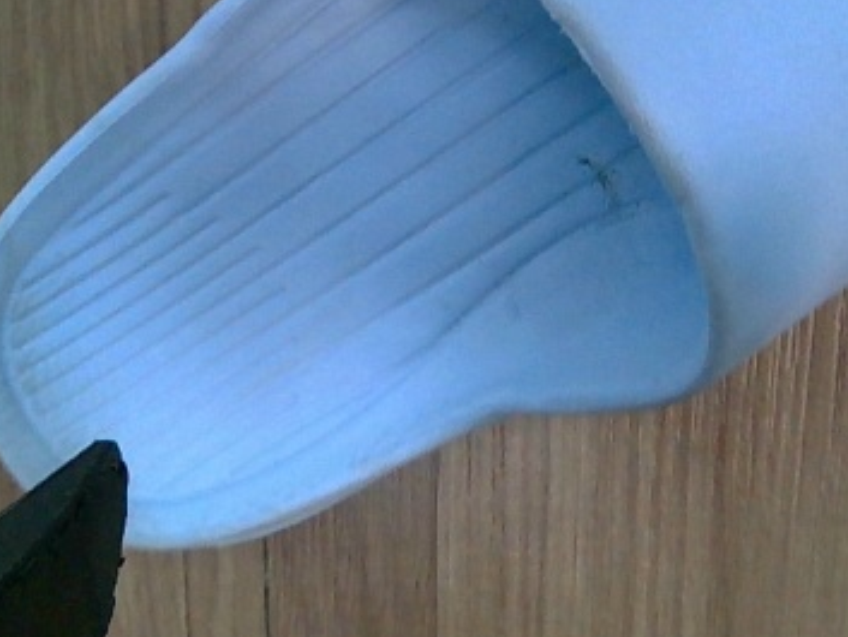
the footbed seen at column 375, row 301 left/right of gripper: left
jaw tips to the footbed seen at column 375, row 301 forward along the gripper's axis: 7 cm
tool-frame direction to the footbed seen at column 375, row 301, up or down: down
